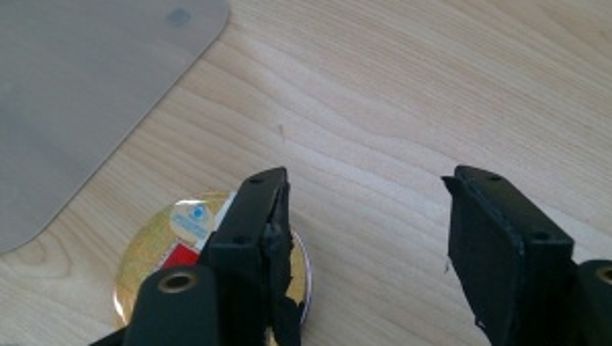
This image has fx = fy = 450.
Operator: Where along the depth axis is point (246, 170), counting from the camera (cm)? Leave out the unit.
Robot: 20.3
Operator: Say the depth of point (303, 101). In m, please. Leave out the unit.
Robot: 0.216
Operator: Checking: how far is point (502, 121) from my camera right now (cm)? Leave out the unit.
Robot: 20.1
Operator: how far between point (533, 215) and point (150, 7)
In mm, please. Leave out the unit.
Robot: 173
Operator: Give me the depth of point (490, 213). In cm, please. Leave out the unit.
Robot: 7.9
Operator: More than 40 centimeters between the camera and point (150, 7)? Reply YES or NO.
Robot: NO
